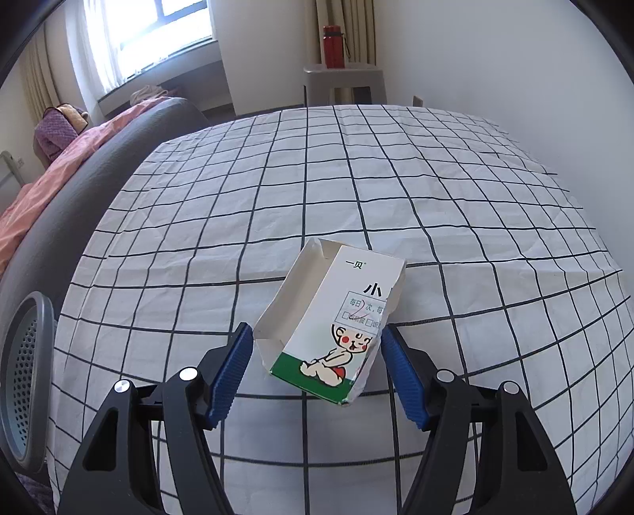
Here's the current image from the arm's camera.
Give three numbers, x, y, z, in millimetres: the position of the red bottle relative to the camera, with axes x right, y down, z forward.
(67, -764, 651)
